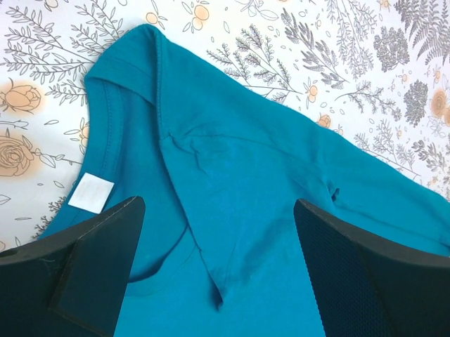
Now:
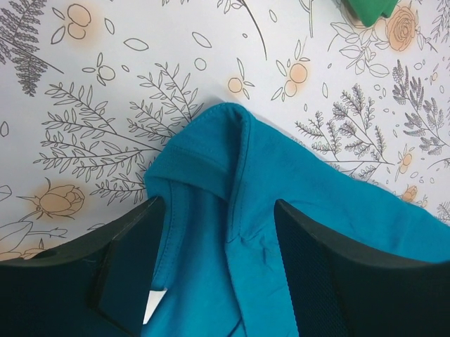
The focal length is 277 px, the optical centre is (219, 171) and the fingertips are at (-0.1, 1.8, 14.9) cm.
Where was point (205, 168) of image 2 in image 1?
[133, 74]
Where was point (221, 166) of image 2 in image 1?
[145, 74]
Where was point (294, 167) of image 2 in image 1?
[209, 83]
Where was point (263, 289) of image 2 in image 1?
[202, 192]
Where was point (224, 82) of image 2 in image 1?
[143, 15]
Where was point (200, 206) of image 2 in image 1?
[133, 107]
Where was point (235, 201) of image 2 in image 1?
[161, 103]
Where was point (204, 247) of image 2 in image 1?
[139, 141]
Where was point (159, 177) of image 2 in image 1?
[95, 78]
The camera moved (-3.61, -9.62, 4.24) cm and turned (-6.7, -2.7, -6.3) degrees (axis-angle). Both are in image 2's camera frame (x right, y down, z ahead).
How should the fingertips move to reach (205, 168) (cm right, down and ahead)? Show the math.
In image 1: (133, 74)
Lens distortion: small
Without the rotation = (133, 74) rotated by (6.7, 2.7, 6.3) degrees = (156, 29)
Shift in y = 29 − 168 = -139 px
Pixels from centre = 29 − 171 = -142 px
Depth = (focal length × move down − pixels from centre × move ahead) ÷ shift = (277 × (-9.62) − (-142) × 4.24) ÷ (-139) = (-2664.74 − (-602.08)) ÷ (-139) = -2062.66 ÷ (-139) = 14.8 cm
Right of the camera = (x − centre x) × depth ÷ focal length = (205 − 219) × 14.8 ÷ 277 = -0.7 cm
Down from the camera = (y − centre y) × depth ÷ focal length = (168 − 171) × 14.8 ÷ 277 = -0.2 cm
Offset = (right, down, depth) − fingertips = (-0.7, -0.2, 14.8) − (-0.1, 1.8, 14.9) = (-0.6, -2.0, -0.1) cm
If I closed now, would that point be between the fingertips? maybe
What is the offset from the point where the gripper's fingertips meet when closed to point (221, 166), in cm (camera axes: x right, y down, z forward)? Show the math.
In image 1: (145, 74)
Lens distortion: small
Without the rotation = (145, 74) rotated by (6.7, 2.7, 6.3) degrees = (169, 30)
Shift in y = 30 − 166 = -136 px
Pixels from centre = 30 − 171 = -141 px
Depth = (focal length × move down − pixels from centre × move ahead) ÷ shift = (277 × (-9.62) − (-141) × 4.24) ÷ (-136) = (-2664.74 − (-597.84)) ÷ (-136) = -2066.9 ÷ (-136) = 15.2 cm
Right of the camera = (x − centre x) × depth ÷ focal length = (221 − 219) × 15.2 ÷ 277 = 0.1 cm
Down from the camera = (y − centre y) × depth ÷ focal length = (166 − 171) × 15.2 ÷ 277 = -0.3 cm
Offset = (right, down, depth) − fingertips = (0.1, -0.3, 15.2) − (-0.1, 1.8, 14.9) = (0.2, -2.1, 0.3) cm
If I closed now, would that point be between the fingertips? no
